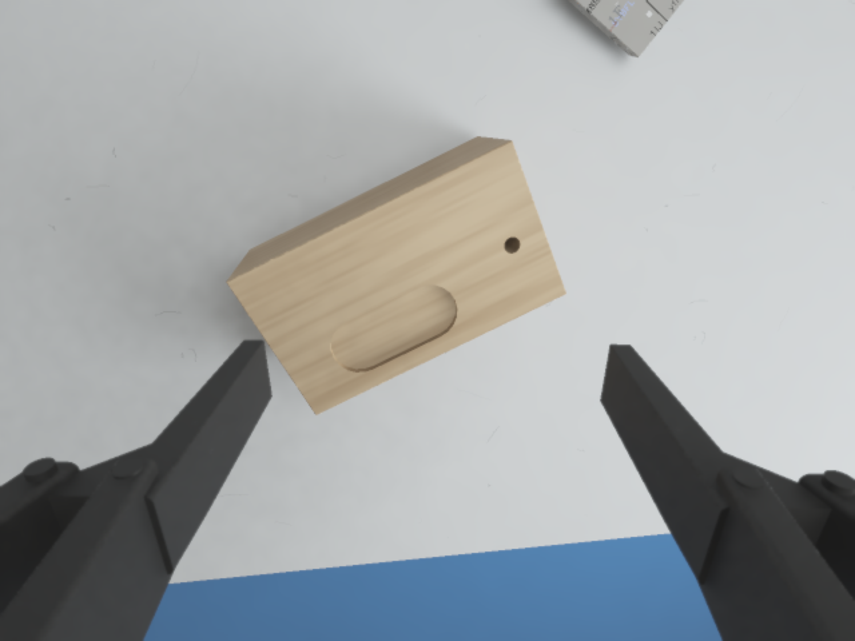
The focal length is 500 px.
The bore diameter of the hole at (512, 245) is 0.8 cm.
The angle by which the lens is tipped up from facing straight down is 24 degrees.
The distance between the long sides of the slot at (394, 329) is 3.0 cm.
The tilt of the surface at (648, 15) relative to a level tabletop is 13 degrees.
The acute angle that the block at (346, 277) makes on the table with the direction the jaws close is 25 degrees.
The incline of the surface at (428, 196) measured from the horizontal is 0 degrees.
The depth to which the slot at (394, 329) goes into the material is 0.4 cm.
